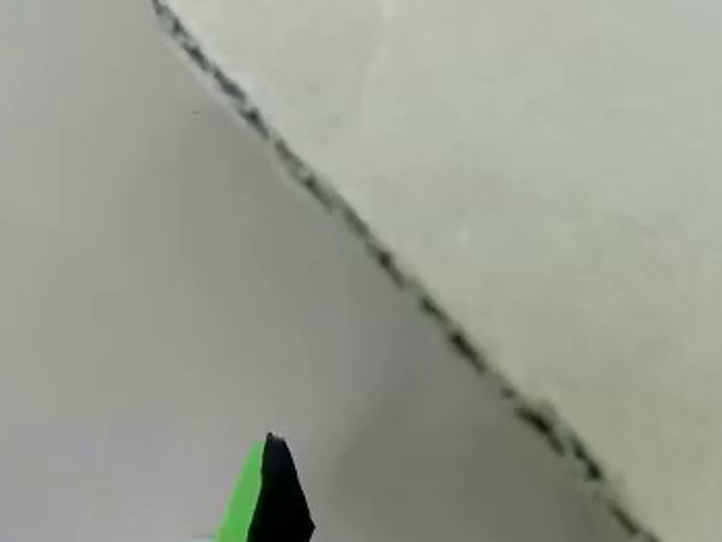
Input: What's the 3D distance the spot at pixel 479,429 to the spot at pixel 122,130?
Output: 180 mm
Input: What's the 3D distance the spot at pixel 232,464 to the spot at pixel 267,402?
Output: 28 mm
Input: What's the 3D distance the spot at pixel 318,487 to the spot at pixel 3,487?
Output: 155 mm
Input: Checking: how far is the spot at pixel 3,487 from my camera right now?
Output: 303 mm
